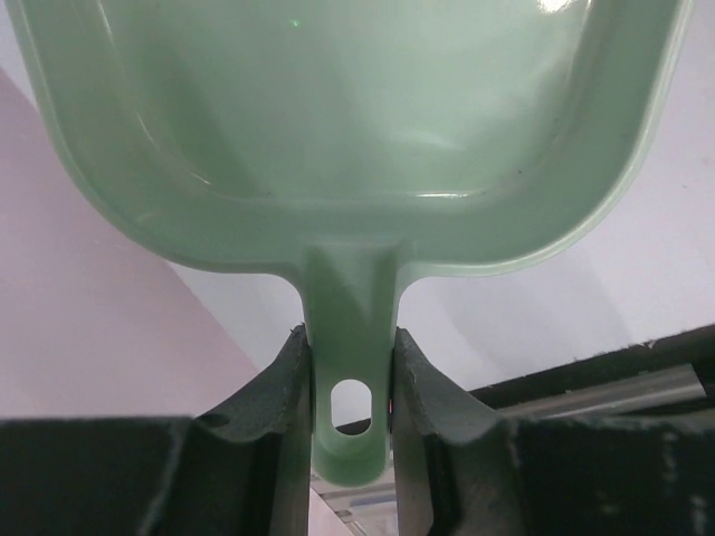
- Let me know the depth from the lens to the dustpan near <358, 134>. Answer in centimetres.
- 12.1 cm
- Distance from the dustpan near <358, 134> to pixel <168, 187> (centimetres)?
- 5.4 cm
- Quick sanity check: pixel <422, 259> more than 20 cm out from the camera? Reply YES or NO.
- NO
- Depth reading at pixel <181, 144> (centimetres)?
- 12.1 cm
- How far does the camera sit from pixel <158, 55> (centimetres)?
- 11.2 cm
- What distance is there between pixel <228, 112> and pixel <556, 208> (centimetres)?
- 9.0 cm
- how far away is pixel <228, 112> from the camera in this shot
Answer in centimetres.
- 11.8 cm
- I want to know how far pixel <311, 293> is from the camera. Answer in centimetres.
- 11.2 cm
